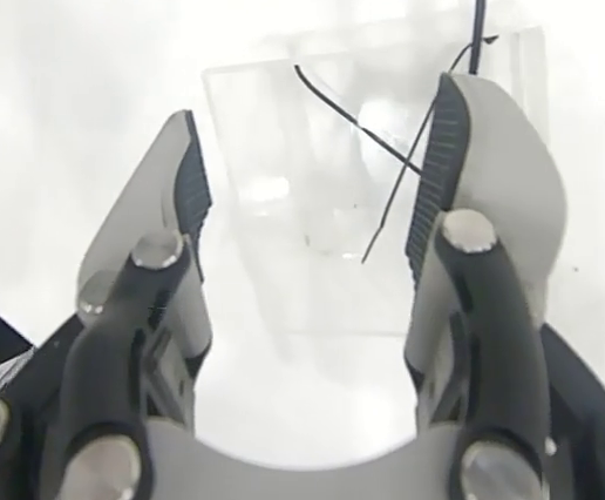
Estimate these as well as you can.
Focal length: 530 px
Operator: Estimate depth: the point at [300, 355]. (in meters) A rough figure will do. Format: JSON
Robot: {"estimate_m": 0.25}
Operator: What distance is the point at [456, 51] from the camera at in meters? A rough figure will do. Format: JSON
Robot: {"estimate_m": 0.16}
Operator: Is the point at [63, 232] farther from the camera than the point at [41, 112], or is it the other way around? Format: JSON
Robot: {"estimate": "point at [63, 232]"}
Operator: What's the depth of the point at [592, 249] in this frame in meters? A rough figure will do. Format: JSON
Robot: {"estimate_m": 0.18}
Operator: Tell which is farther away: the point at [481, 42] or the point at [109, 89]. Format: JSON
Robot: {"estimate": "point at [109, 89]"}
